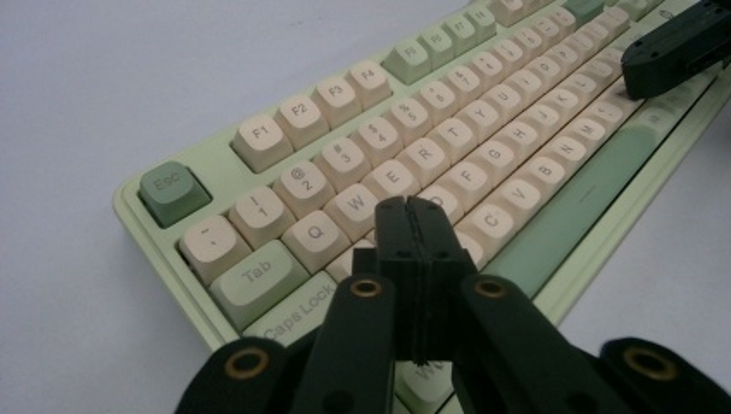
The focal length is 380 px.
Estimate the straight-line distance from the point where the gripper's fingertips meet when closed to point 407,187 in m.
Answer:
0.034

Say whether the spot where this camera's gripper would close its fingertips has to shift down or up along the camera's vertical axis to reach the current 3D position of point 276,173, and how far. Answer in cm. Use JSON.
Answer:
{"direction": "up", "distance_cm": 2.0}

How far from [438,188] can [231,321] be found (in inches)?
3.37

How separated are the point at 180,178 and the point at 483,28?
0.169m

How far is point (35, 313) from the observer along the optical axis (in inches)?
5.34

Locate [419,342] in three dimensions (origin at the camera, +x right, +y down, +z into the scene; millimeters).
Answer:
(11, 27, 75)

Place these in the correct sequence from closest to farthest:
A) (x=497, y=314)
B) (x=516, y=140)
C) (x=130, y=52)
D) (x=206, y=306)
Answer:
1. (x=497, y=314)
2. (x=206, y=306)
3. (x=516, y=140)
4. (x=130, y=52)

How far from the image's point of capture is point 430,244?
78 millimetres

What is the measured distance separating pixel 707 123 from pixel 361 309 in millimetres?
226

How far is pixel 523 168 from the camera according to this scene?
157 mm

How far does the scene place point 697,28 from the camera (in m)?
0.159

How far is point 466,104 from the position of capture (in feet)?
0.571

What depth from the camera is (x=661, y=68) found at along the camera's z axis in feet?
0.536

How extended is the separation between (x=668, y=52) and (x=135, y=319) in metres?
0.241

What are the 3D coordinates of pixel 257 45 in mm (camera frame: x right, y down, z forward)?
(-68, -102, 235)

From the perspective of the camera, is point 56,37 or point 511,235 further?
point 56,37

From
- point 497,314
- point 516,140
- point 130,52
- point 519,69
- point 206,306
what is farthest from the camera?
point 130,52

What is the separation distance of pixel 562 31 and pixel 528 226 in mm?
138

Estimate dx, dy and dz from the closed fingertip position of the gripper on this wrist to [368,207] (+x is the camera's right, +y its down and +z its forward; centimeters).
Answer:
(-0.9, -0.7, 2.1)

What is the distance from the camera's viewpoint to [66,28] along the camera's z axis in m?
0.233

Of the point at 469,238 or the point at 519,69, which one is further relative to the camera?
the point at 519,69

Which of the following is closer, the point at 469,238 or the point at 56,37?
the point at 469,238

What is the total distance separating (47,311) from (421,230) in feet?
0.473

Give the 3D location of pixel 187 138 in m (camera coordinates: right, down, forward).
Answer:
(-0.090, -0.035, 0.188)

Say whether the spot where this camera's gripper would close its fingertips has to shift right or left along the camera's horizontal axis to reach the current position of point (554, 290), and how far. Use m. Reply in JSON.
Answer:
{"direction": "right", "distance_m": 0.056}

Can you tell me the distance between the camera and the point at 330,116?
0.512 feet

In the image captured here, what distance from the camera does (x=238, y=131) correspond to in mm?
140
